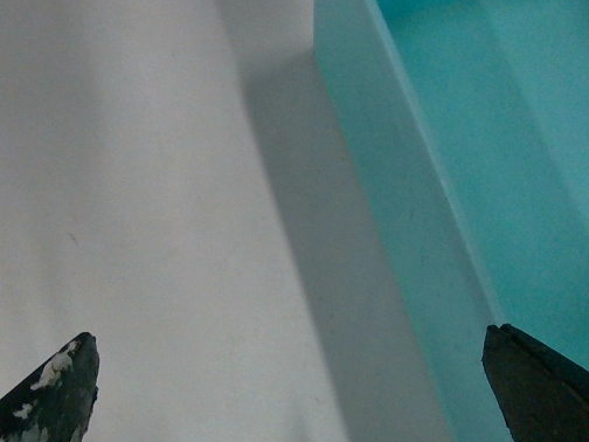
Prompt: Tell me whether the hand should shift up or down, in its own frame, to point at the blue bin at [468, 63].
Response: Up

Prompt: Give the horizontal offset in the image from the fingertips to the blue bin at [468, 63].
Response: Right 106 millimeters

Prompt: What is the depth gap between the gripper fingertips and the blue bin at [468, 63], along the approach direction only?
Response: About 188 millimeters

